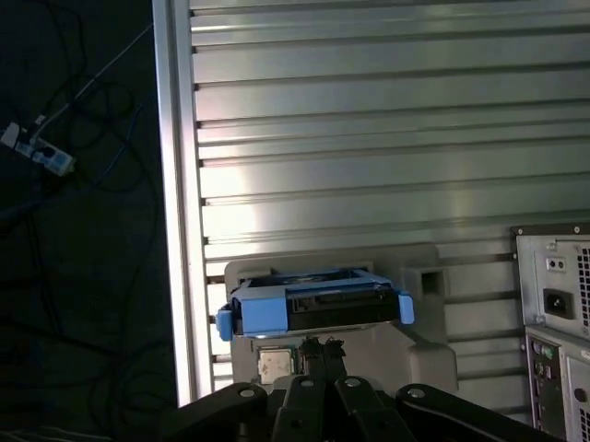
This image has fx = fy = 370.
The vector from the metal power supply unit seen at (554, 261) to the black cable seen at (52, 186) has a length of 130.5 cm.
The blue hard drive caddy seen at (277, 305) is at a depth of 21.1 cm.
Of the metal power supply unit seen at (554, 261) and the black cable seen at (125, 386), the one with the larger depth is the black cable.
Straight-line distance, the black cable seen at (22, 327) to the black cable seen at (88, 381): 25.6 cm.
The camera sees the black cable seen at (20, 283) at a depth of 113.5 cm.
